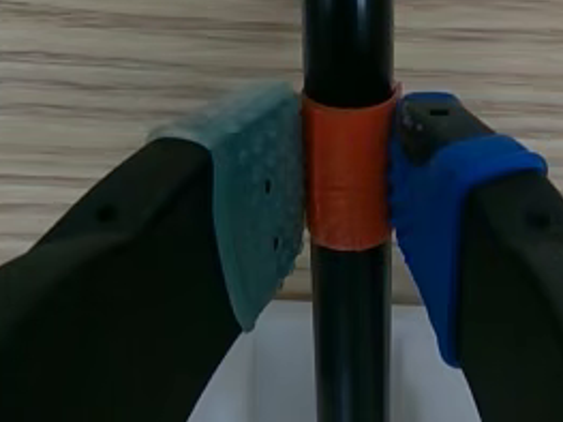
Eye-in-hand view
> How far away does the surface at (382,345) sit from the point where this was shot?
12.9 centimeters
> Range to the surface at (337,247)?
12.0 centimeters
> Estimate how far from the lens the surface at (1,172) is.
16.7 centimeters
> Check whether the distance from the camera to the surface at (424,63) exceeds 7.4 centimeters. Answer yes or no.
Yes
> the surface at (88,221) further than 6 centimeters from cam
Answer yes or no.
Yes
